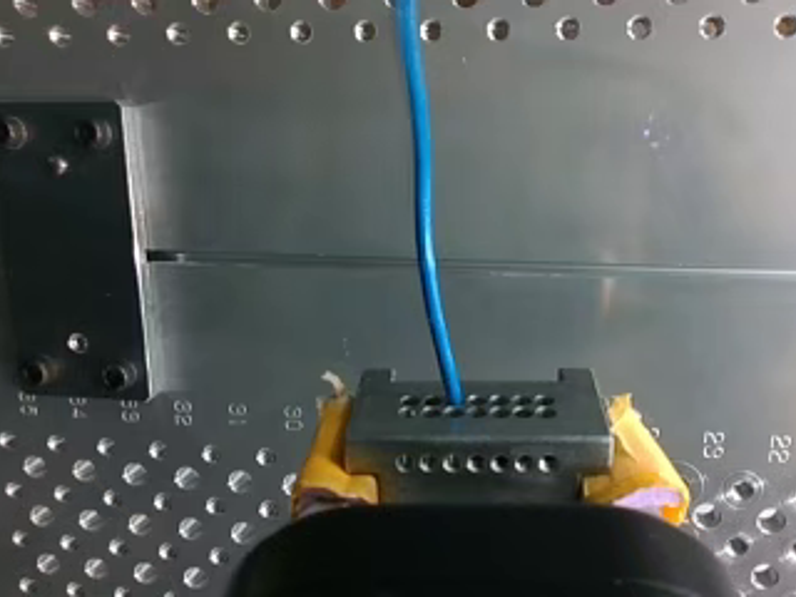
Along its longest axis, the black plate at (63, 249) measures ten centimetres.
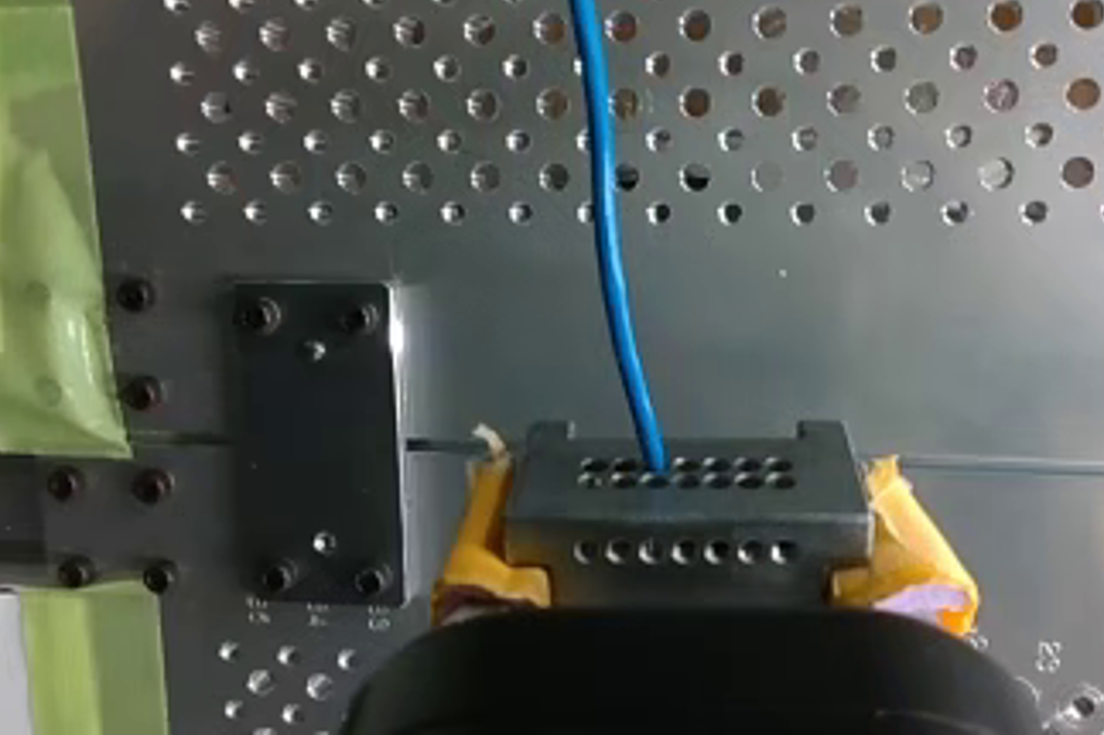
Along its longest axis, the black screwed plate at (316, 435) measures ten centimetres.
